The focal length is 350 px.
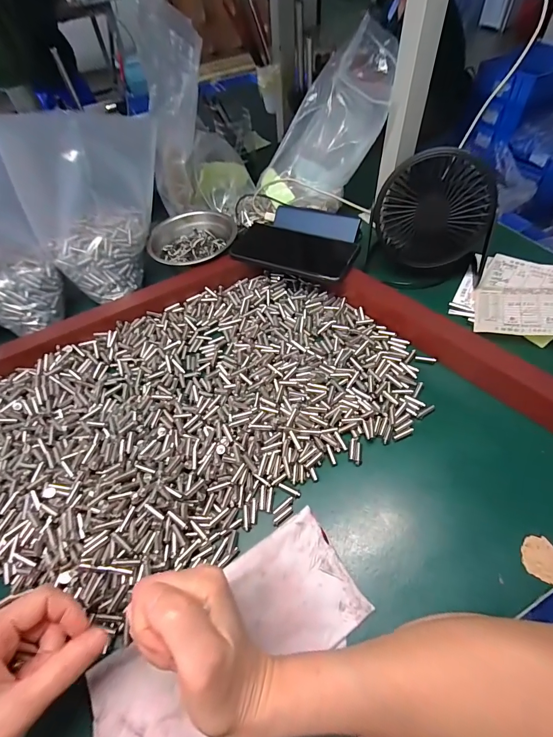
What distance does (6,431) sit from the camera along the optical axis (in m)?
0.36

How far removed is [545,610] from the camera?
74.6cm

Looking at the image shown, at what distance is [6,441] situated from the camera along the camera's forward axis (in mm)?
359

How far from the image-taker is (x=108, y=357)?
1.425ft

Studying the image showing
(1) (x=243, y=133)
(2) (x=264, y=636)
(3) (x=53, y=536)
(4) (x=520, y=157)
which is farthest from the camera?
(4) (x=520, y=157)

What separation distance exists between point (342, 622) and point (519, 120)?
6.991 feet

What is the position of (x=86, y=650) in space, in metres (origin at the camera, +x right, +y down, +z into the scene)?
(-0.116, 0.172, 0.212)

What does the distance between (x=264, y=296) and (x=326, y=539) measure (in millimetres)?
303

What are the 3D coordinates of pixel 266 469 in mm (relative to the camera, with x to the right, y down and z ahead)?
(-9, 92, 319)

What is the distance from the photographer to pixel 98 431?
36.1 cm

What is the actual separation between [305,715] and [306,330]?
33.1cm

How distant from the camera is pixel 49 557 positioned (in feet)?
0.94

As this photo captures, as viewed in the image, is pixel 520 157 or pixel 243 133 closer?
pixel 243 133

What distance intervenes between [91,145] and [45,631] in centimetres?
46.1

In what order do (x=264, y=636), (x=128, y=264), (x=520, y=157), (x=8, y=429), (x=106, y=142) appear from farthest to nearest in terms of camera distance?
(x=520, y=157) → (x=128, y=264) → (x=106, y=142) → (x=8, y=429) → (x=264, y=636)

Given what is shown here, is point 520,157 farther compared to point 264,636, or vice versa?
point 520,157

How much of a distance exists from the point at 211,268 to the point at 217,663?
0.42 meters

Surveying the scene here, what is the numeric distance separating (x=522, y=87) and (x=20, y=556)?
7.360 feet

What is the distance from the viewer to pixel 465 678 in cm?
19.5

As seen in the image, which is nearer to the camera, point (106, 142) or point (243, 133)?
point (106, 142)

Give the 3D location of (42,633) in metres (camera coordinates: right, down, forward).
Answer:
(-0.150, 0.170, 0.224)

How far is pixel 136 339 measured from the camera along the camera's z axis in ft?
1.43

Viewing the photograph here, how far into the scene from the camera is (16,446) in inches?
13.84
